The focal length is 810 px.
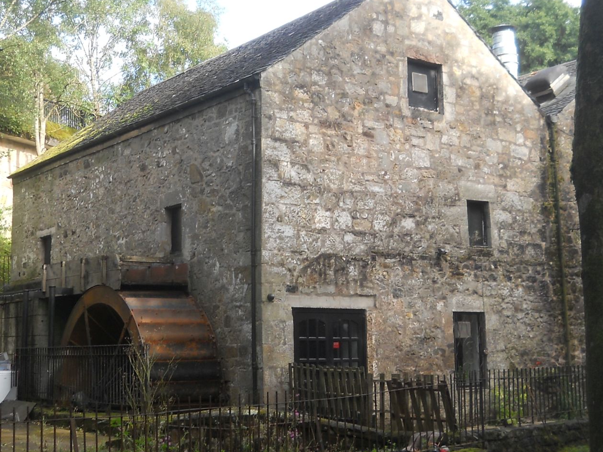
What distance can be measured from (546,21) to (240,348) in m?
21.7

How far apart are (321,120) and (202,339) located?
3.64 metres

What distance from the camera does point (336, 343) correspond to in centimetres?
1176

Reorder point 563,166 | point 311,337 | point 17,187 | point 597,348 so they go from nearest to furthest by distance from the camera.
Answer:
point 597,348, point 311,337, point 563,166, point 17,187

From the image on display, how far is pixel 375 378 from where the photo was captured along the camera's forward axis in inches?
472

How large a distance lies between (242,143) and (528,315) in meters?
5.92

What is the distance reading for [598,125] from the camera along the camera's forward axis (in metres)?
4.70

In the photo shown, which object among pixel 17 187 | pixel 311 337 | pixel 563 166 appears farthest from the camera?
pixel 17 187

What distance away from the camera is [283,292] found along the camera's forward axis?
36.8 ft

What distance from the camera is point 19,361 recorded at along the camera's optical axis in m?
14.4

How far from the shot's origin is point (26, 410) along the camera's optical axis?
13.1m

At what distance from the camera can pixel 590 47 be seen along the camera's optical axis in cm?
484

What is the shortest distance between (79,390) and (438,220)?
634cm

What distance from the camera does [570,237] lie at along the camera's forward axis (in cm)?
1467

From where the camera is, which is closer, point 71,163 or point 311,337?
point 311,337

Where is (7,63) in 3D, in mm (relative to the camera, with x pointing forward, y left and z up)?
(24095, 8807, 4884)

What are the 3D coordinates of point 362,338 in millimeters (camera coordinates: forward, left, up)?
(11967, -898, -1655)

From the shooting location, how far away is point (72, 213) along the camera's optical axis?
1574cm

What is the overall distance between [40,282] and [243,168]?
5.63 metres

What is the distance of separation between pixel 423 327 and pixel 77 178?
7.42 metres

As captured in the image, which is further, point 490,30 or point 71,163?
point 490,30

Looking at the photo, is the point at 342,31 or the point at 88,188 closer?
the point at 342,31

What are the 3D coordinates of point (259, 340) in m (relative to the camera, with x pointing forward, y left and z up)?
(10.90, 0.57, -1.54)
